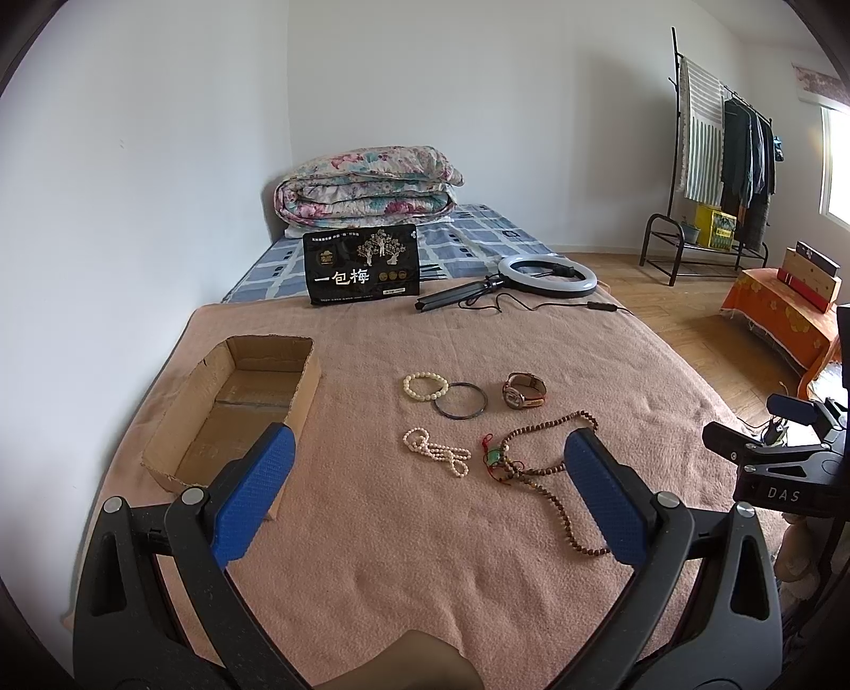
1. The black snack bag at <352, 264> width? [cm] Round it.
Maybe 15 cm.
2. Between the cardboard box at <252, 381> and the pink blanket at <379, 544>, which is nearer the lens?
The pink blanket, by the look of it.
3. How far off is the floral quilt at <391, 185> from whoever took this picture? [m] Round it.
Depth: 1.18 m.
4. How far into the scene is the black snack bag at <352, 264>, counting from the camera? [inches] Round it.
Roughly 26 in.
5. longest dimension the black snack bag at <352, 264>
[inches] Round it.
About 9 in.
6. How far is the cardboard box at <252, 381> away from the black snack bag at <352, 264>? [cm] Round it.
31 cm
